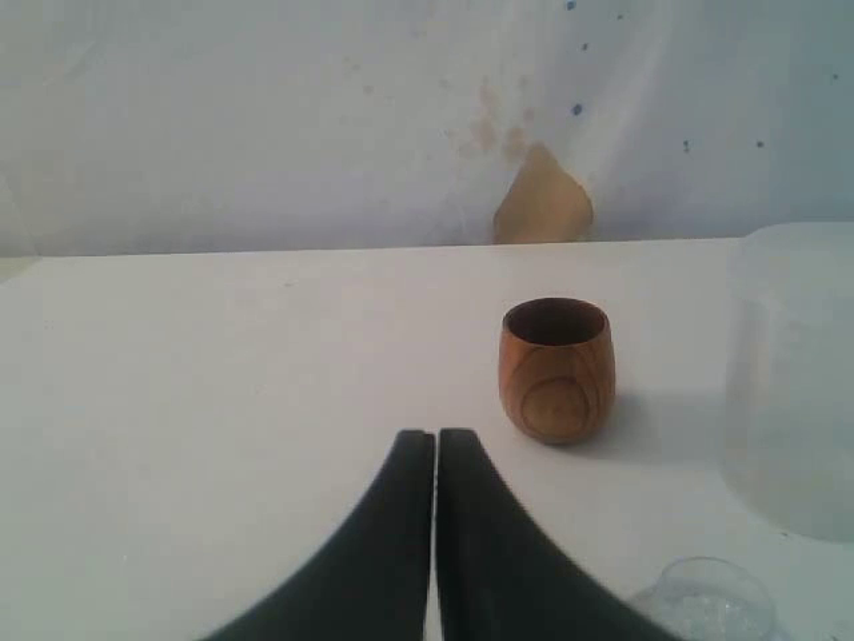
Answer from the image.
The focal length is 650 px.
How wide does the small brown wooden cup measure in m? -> 0.071
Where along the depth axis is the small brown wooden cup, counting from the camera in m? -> 0.395
